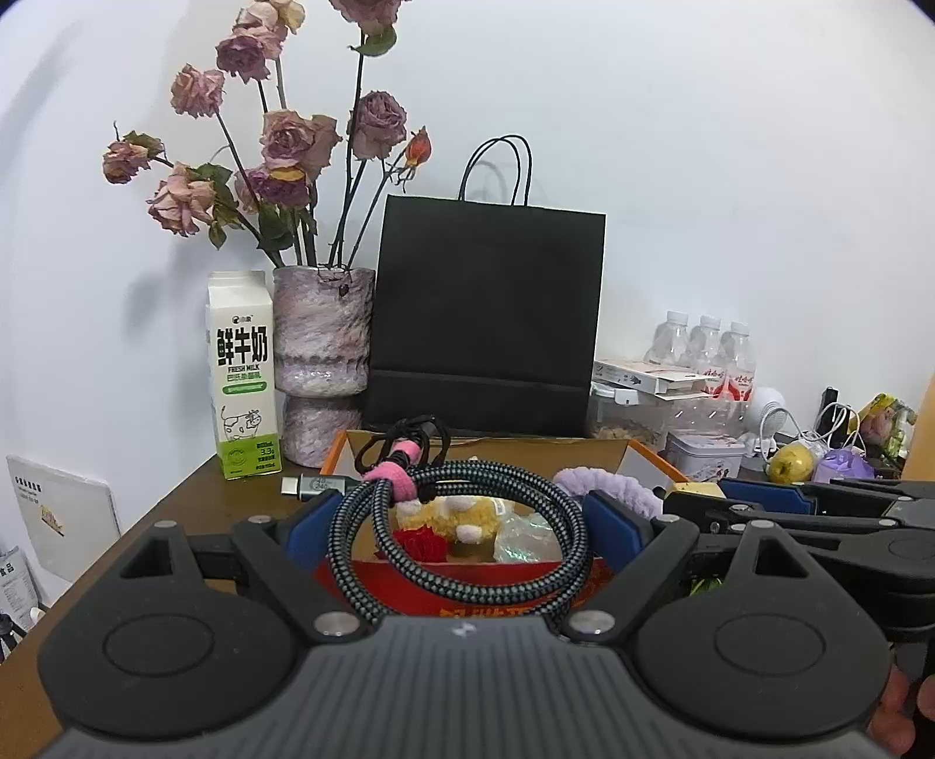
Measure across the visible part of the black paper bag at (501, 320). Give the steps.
Physical size ~ 25.2 cm
Endpoints: (373, 308), (595, 330)
Size in the image = sqrt((595 - 373)**2 + (330 - 308)**2) = 223 px
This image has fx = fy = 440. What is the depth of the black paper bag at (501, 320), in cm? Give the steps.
Distance = focal length * physical size / size in the image = 440 * 25.2 / 223 = 49.7 cm
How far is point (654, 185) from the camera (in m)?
0.556
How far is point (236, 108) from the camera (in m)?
0.499
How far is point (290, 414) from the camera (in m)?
0.506
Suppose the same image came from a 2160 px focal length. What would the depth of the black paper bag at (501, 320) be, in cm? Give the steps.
Distance = focal length * physical size / size in the image = 2160 * 25.2 / 223 = 244.1 cm
